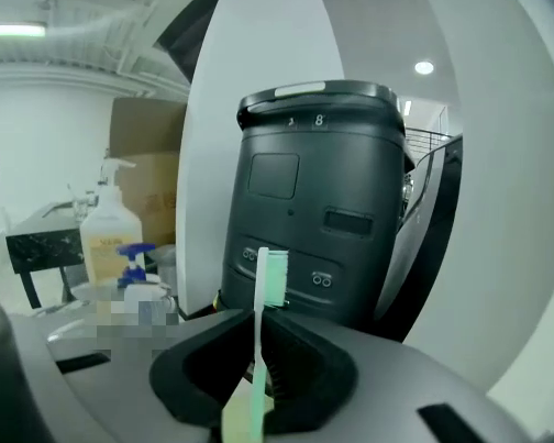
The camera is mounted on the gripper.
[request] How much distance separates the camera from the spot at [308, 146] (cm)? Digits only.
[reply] 41.6
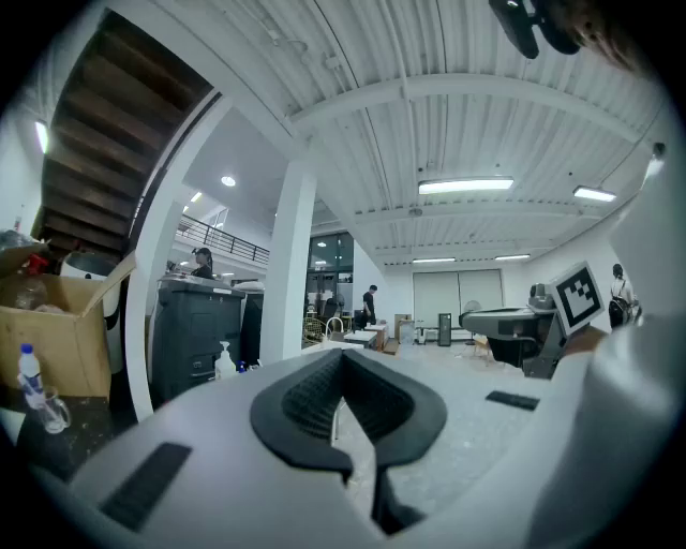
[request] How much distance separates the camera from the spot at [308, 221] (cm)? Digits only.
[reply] 134.6
